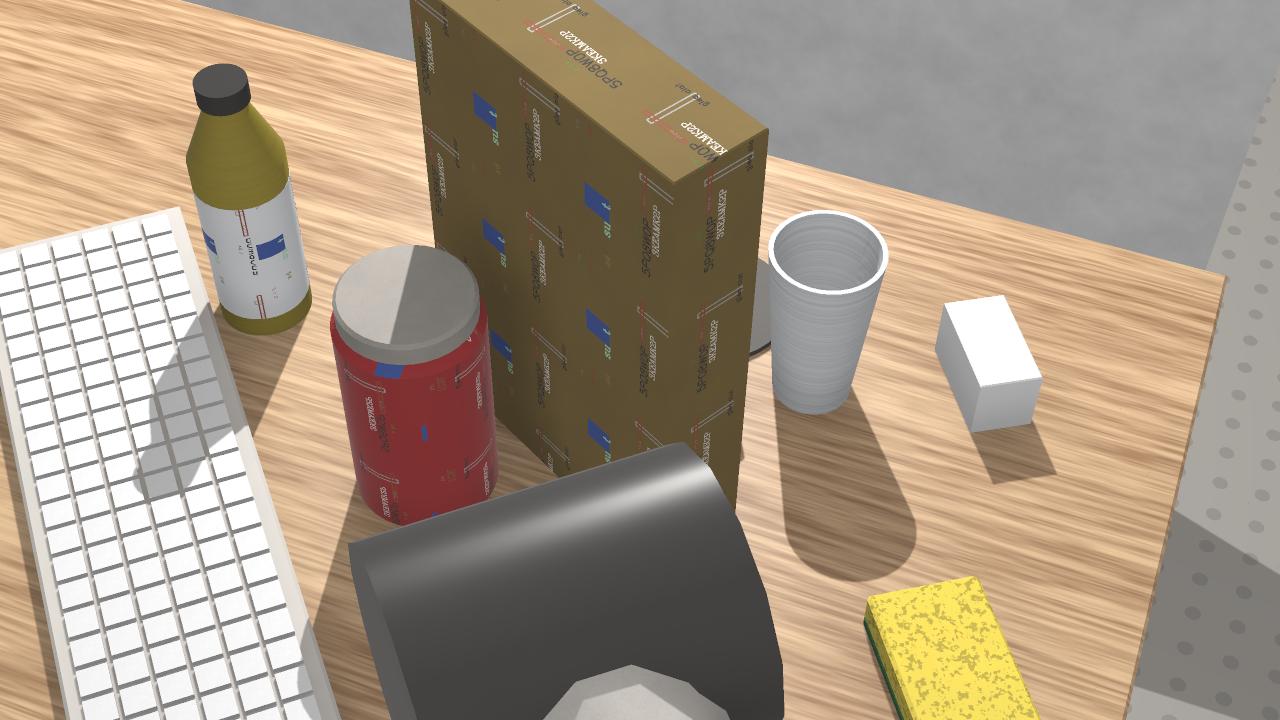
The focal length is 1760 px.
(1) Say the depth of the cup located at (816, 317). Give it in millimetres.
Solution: about 975 mm
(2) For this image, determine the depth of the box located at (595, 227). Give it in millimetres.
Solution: about 828 mm
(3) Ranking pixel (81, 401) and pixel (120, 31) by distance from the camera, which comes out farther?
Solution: pixel (120, 31)
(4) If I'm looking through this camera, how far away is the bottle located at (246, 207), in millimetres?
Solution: about 1006 mm
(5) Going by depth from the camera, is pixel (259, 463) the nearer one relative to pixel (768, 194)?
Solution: yes
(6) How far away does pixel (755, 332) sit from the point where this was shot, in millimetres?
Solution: about 1087 mm
